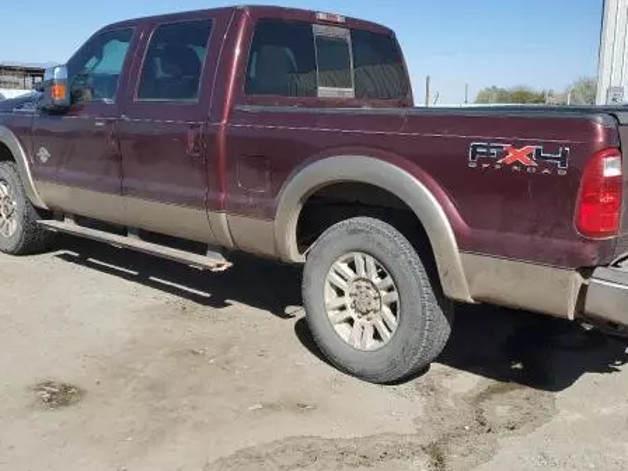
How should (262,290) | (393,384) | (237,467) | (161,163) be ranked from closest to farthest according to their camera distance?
1. (237,467)
2. (393,384)
3. (161,163)
4. (262,290)

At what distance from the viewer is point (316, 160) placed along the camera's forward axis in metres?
3.85

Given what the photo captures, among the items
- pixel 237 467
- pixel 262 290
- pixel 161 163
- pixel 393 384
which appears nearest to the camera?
pixel 237 467

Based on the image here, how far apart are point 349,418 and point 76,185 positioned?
3220 mm

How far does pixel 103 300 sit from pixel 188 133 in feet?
5.27

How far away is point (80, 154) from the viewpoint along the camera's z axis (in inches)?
217

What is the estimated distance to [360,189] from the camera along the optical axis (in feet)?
12.8

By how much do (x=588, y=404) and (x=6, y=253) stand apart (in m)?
5.34

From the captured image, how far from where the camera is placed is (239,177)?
4289 millimetres

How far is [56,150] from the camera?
577cm

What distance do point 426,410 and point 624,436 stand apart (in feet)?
3.06

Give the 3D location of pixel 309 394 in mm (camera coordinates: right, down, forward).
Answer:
(-23, 833, 3743)

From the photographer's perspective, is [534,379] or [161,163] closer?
[534,379]

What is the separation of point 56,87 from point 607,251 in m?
4.33

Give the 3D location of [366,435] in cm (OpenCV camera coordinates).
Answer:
(25, 92, 330)

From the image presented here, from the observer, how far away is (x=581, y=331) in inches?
183

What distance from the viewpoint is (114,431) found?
3.36m

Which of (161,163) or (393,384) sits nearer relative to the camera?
(393,384)

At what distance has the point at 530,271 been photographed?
10.3 feet

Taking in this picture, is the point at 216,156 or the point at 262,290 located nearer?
the point at 216,156

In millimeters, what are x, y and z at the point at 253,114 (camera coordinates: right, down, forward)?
(-364, -726, 4189)

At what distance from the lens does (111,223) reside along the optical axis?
5.49 meters

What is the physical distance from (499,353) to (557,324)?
0.72 metres
